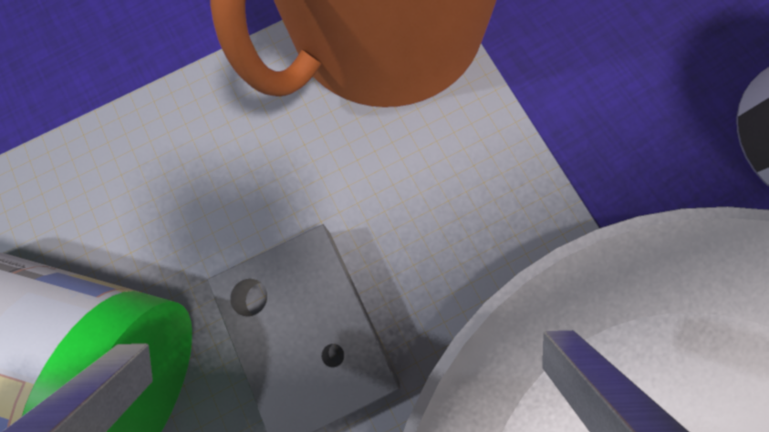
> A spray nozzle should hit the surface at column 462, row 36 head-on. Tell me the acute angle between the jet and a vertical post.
89 deg
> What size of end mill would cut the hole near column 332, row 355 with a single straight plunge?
0.4 inches
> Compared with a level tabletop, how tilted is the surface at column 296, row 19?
89 deg
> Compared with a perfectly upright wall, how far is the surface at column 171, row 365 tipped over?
0 deg
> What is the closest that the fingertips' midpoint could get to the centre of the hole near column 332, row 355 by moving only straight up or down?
0.5 inches
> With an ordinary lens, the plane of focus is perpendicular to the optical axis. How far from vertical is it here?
77 deg
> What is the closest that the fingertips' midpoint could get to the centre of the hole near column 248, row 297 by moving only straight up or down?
1.9 inches
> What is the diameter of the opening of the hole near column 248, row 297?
0.6 inches
